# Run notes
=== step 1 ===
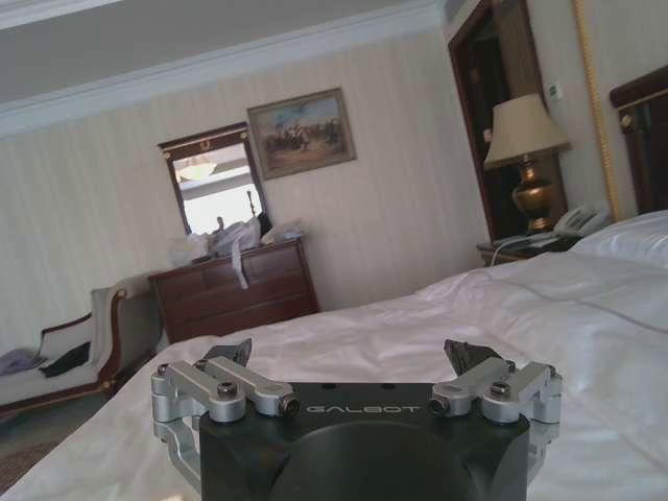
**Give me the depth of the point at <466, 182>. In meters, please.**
3.52 meters

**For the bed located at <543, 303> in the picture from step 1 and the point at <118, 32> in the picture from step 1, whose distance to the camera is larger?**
The point at <118, 32> in the picture from step 1

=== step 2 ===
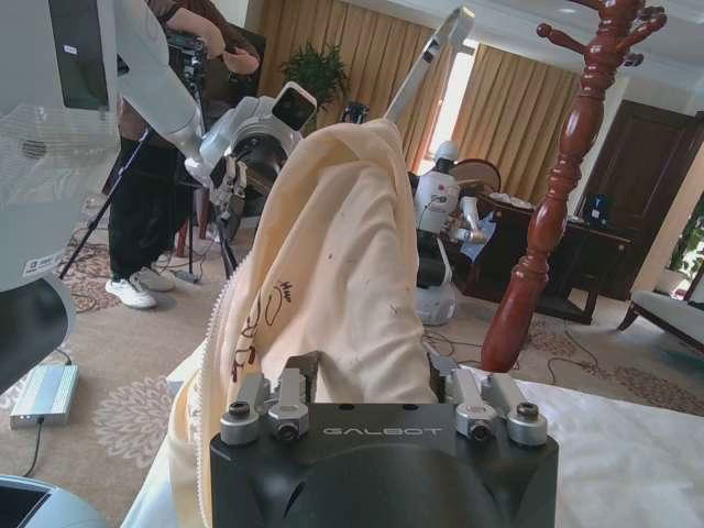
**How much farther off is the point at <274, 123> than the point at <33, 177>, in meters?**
0.13 meters

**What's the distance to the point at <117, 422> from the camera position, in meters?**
1.36 meters

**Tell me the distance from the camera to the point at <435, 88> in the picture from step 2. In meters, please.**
4.73 meters

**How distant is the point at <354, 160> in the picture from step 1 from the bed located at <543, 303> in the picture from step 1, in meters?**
2.75 meters

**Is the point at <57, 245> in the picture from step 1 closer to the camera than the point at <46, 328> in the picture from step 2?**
No

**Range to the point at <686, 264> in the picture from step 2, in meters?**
5.05 meters

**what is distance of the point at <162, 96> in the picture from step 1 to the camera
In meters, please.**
3.39 meters

